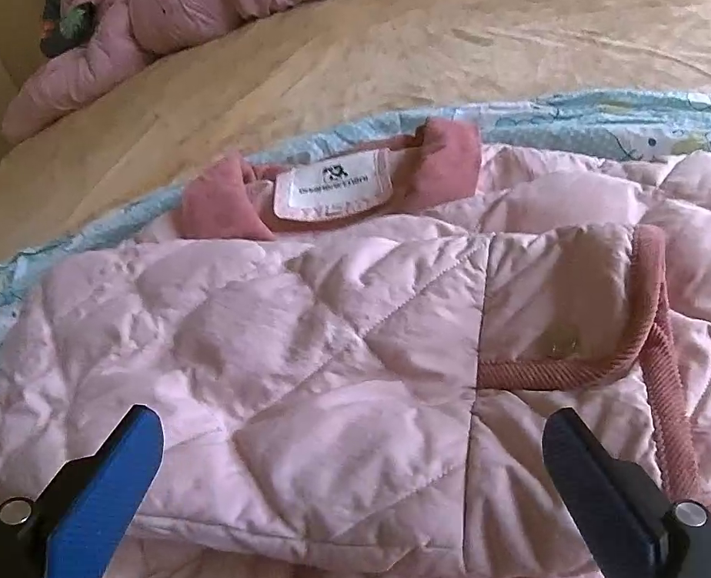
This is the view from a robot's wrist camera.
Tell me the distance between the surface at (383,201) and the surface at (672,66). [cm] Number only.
39.9
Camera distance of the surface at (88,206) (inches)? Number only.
22.7
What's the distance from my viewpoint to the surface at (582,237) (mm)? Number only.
179
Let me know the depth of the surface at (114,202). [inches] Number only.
21.8
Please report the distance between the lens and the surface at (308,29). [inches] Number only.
32.8
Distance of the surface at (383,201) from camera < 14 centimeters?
no
